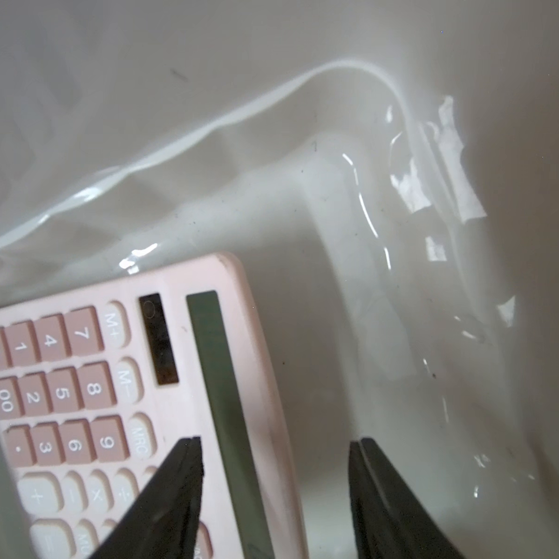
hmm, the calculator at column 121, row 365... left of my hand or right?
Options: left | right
left
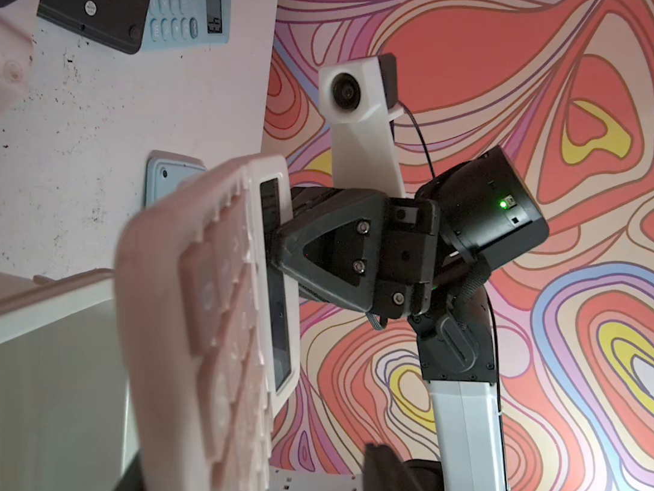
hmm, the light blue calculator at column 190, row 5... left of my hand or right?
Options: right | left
left
